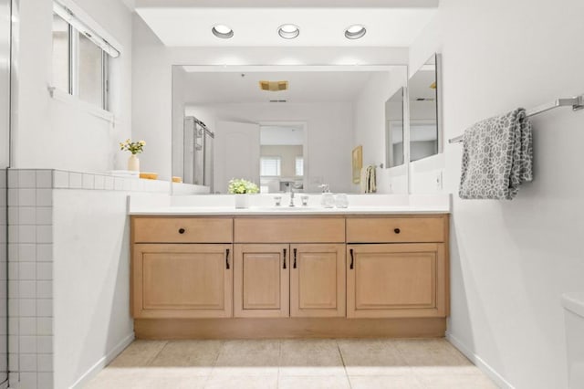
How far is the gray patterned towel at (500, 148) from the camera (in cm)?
147.5
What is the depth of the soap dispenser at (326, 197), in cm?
269.3
